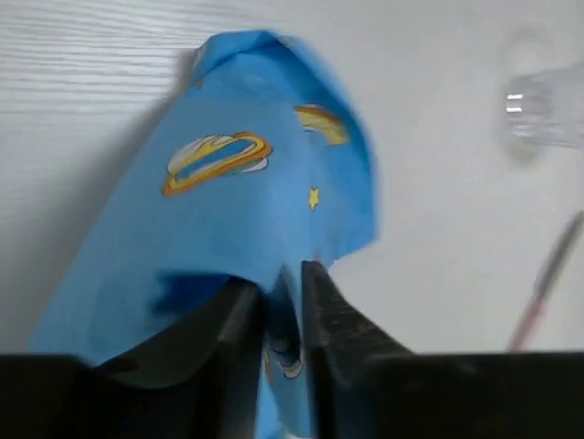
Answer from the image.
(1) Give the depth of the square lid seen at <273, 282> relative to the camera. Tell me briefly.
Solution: I don't see a square lid.
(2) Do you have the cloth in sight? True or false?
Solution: true
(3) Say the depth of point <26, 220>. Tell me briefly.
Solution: It's about 245 millimeters away.
